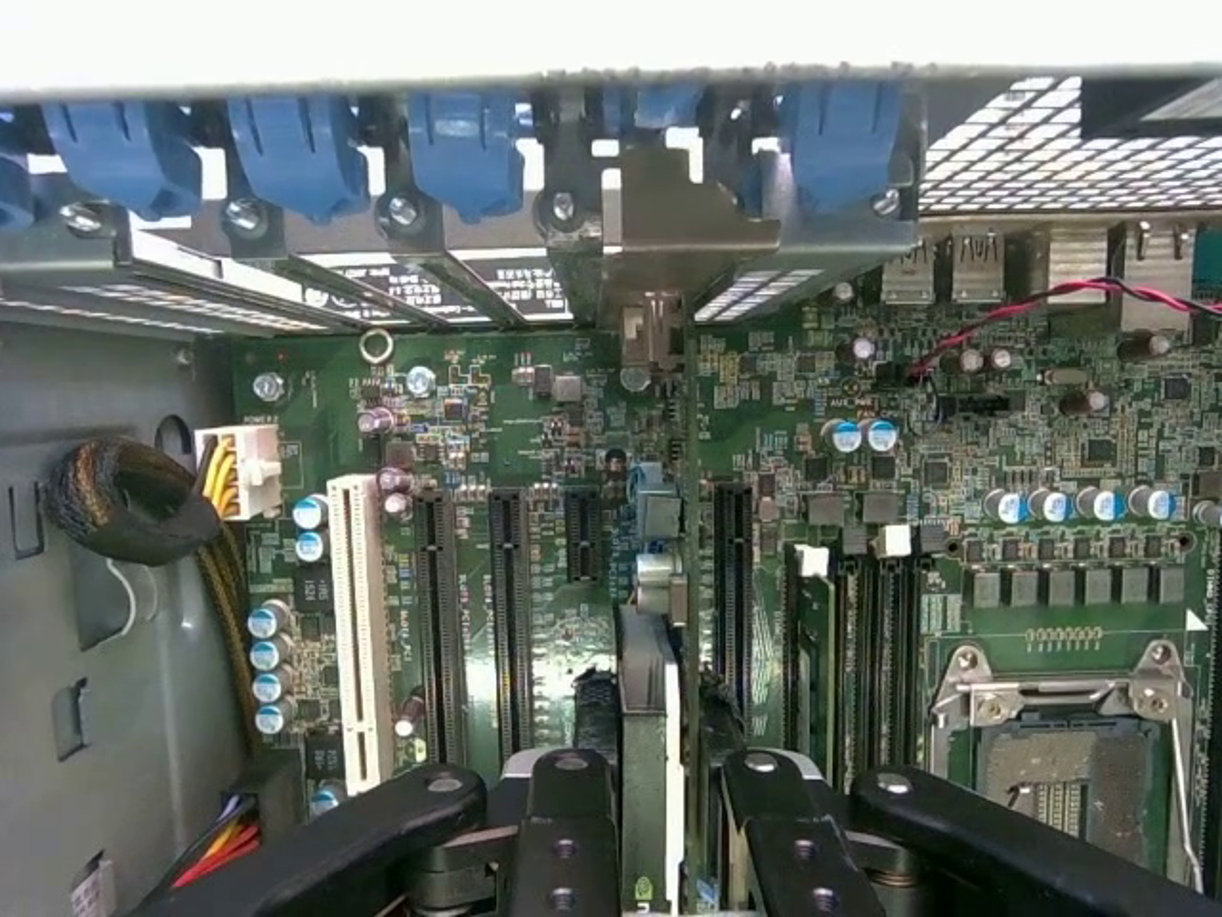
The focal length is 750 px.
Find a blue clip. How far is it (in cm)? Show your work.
Location: (459, 144)
Opposite edges: (412, 158), (518, 152)
Size in the image = √((518 − 412)² + (158 − 152)²) = 106 px
True size ≈ 1.2 cm
Depth = focal length × true size ÷ size in the image = 750 × 1.2 ÷ 106 = 8.5 cm
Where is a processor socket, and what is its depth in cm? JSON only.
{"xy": [1062, 746], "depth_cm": 21.4}
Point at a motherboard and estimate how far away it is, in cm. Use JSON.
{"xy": [476, 402], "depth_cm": 20.5}
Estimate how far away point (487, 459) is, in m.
0.207
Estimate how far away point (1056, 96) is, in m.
0.098
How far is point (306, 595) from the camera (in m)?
0.207
